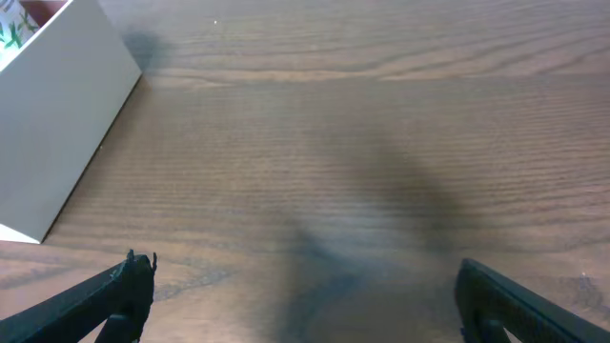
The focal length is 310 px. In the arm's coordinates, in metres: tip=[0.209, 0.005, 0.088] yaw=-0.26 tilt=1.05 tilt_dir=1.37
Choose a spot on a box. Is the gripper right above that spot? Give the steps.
Box: pixel (69, 79)
Where the gripper would land: (320, 333)
Offset right in the picture ≈ -0.188 m
Offset up in the picture ≈ 0.169 m
Picture right, in the arm's axes = (cos(yaw), sin(yaw)) = (cos(-0.26), sin(-0.26)) = (0.966, -0.257)
Picture up, in the arm's axes = (-sin(yaw), cos(yaw)) = (0.257, 0.966)
Move = offset right × picture right + offset up × picture up = -0.188 × (0.966, -0.257) + 0.169 × (0.257, 0.966) = (-0.138, 0.212) m
New position = tip + move = (0.209, 0.005) + (-0.138, 0.212) = (0.071, 0.217) m
Distance to move = √((-0.138)² + 0.212²) = 0.253 m
Lined up (within 0.02 m)? 0.253 ≥ 0.02, so no
